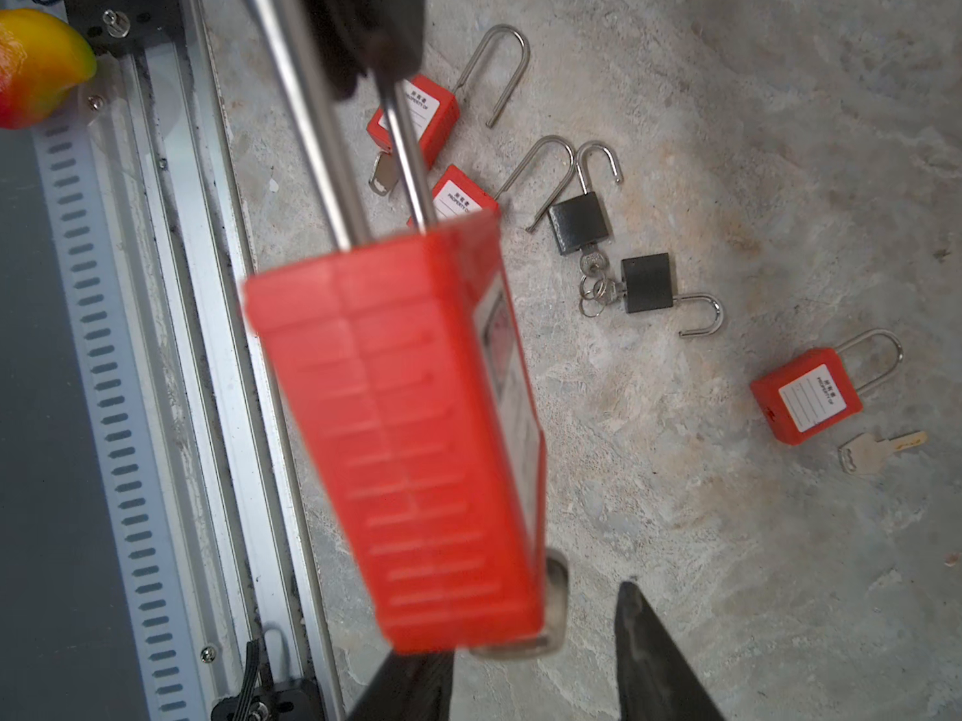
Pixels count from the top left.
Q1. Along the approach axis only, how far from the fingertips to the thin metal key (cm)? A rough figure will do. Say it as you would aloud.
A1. sixteen centimetres

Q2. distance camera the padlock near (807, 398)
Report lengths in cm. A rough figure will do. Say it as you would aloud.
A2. twenty-six centimetres

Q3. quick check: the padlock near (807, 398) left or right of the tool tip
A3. right

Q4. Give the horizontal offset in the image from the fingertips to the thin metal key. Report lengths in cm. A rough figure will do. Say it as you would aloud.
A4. twenty-two centimetres to the right

